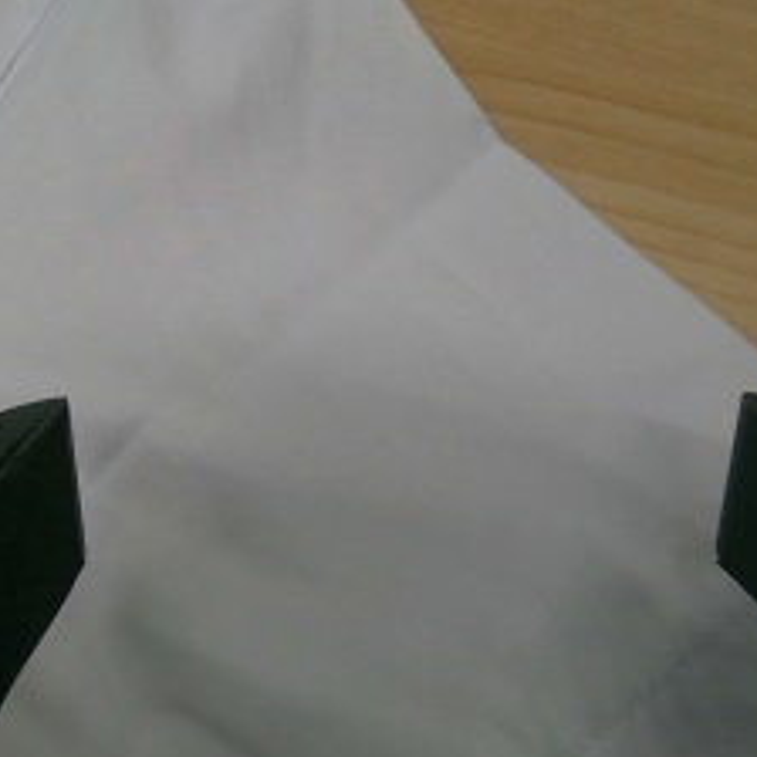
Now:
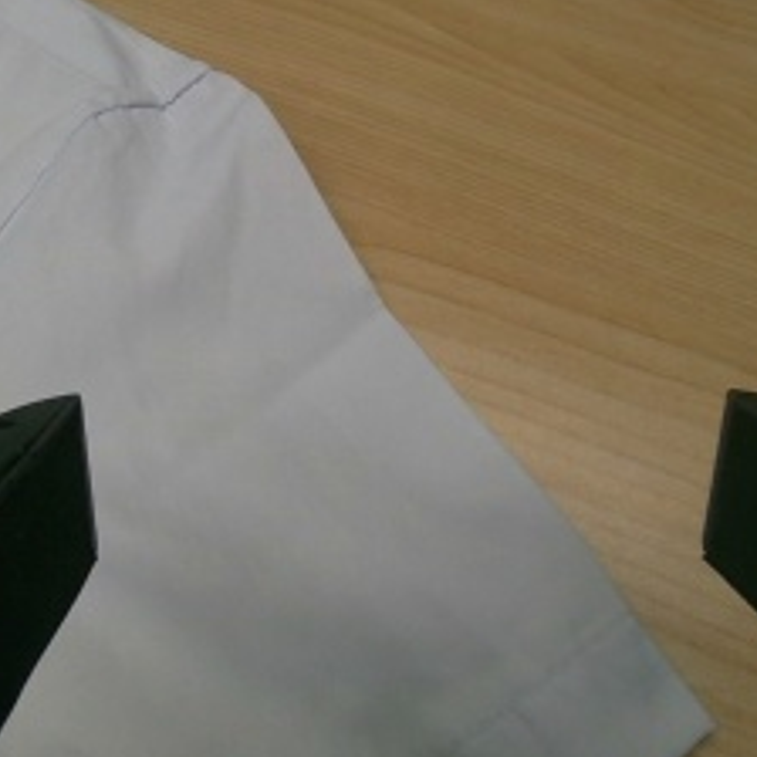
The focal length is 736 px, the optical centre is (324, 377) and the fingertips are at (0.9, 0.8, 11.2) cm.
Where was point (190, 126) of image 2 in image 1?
out of view
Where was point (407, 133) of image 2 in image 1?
out of view
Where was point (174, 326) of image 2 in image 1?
[238, 170]
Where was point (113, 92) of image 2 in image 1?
out of view
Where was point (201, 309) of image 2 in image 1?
[270, 149]
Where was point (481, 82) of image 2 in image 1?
out of view
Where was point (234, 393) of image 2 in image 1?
[325, 247]
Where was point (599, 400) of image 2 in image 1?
out of view
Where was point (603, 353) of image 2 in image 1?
out of view
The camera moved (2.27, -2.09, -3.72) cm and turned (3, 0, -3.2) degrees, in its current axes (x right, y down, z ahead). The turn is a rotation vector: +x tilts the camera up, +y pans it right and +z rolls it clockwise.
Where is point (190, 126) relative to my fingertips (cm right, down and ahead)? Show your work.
Same point in image 1: out of view, so can't triangulate
Depth ~ 20.9 cm
Right of the camera = (x - centre x) * depth / focal length = (190 - 324) * 20.9 / 736 = -3.8 cm
Down from the camera = (y - centre y) * depth / focal length = (126 - 377) * 20.9 / 736 = -7.1 cm
From the fingertips = (right, down, depth) - fingertips = (-3.8, -7.1, 20.9) - (0.9, 0.8, 11.2) = (-4.7, -7.9, 9.7) cm
Between the fingers? no
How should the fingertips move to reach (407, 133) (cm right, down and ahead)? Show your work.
Same point in image 1: out of view, so can't triangulate
Depth ~ 22.6 cm
Right of the camera = (x - centre x) * depth / focal length = (407 - 324) * 22.6 / 736 = 2.5 cm
Down from the camera = (y - centre y) * depth / focal length = (133 - 377) * 22.6 / 736 = -7.5 cm
From the fingertips = (right, down, depth) - fingertips = (2.5, -7.5, 22.6) - (0.9, 0.8, 11.2) = (1.6, -8.3, 11.4) cm
Between the fingers? no
